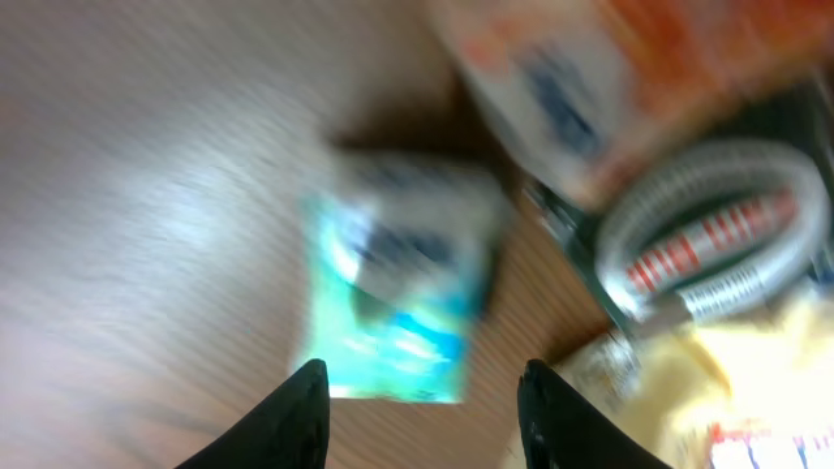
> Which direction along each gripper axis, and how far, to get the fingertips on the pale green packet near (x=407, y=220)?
Left: 0.3 centimeters, up: 2.5 centimeters, forward: 3.5 centimeters
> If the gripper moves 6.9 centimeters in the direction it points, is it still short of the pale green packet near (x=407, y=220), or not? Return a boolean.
False
